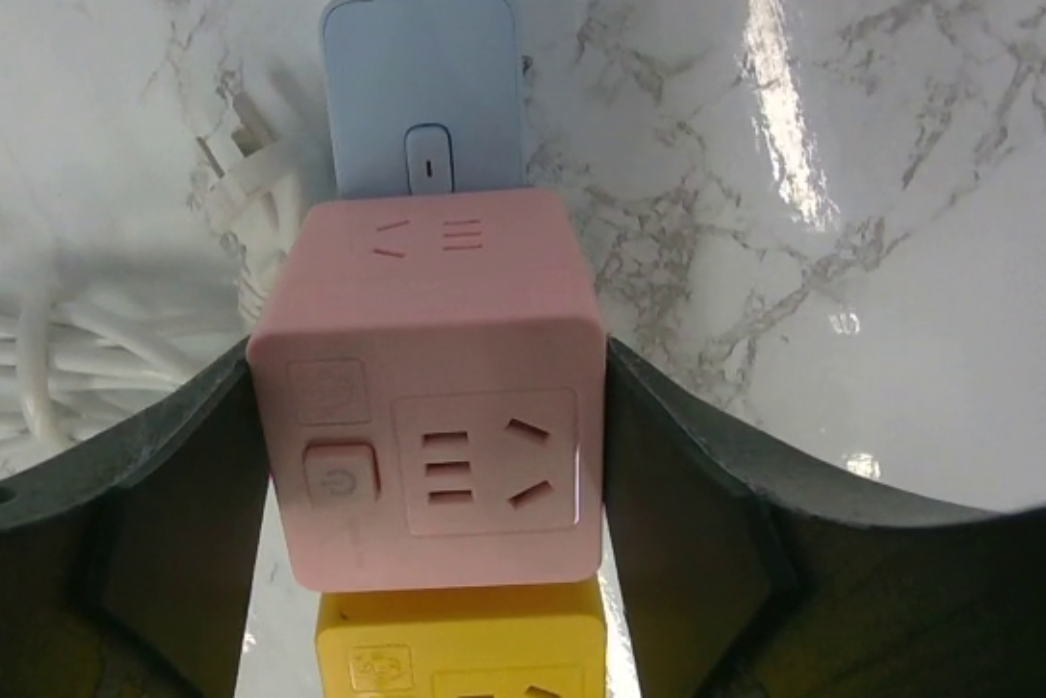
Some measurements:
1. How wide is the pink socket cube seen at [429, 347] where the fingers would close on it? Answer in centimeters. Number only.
5.7
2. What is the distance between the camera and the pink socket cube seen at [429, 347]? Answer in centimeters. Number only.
12.2
